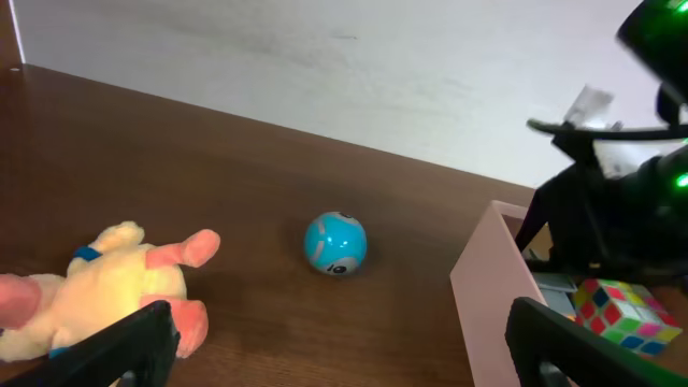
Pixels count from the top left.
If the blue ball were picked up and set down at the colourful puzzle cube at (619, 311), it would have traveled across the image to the right.
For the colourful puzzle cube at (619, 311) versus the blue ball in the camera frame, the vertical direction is down.
